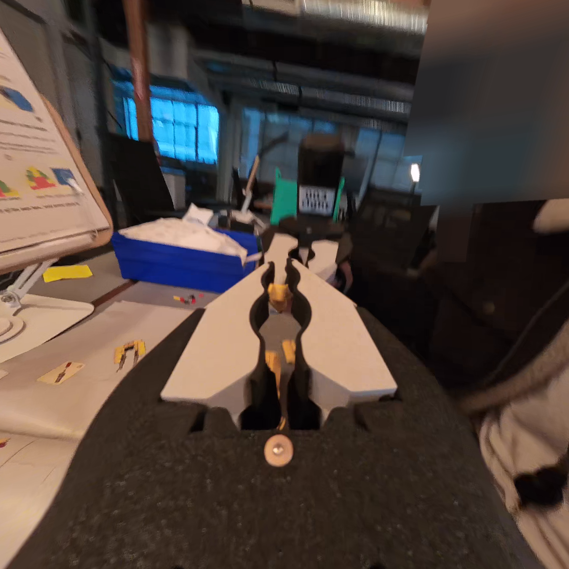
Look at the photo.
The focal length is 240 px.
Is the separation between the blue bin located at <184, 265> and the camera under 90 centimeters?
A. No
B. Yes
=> B.
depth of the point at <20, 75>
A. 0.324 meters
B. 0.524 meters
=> A.
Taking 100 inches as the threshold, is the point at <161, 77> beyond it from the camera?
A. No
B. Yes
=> B.
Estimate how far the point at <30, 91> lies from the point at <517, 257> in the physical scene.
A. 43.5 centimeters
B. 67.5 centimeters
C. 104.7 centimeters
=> B.
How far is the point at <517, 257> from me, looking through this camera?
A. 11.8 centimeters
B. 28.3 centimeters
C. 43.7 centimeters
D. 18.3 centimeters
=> B.
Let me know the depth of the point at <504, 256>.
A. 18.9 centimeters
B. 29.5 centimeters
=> B.
